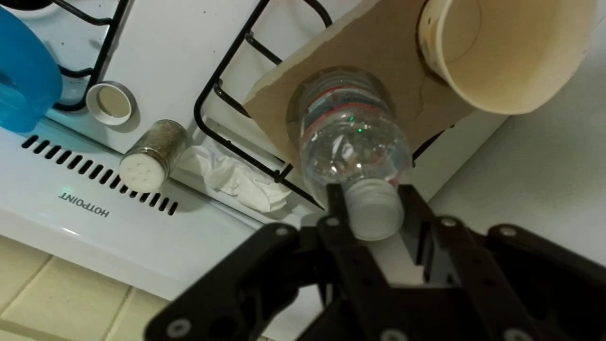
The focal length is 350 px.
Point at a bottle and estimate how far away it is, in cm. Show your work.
Location: (354, 152)
Opposite edges: (301, 163), (407, 145)
Size in the image = sqrt((407 - 301)^2 + (163 - 145)^2) = 108 px
Real size ≈ 5.9 cm
Distance = focal length * real size / size in the image = 350 * 5.9 / 108 = 19.1 cm
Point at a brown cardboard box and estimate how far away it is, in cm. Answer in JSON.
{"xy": [369, 41], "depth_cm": 23.8}
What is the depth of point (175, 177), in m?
0.42
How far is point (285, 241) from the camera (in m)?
0.11
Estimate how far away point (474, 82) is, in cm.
24.5
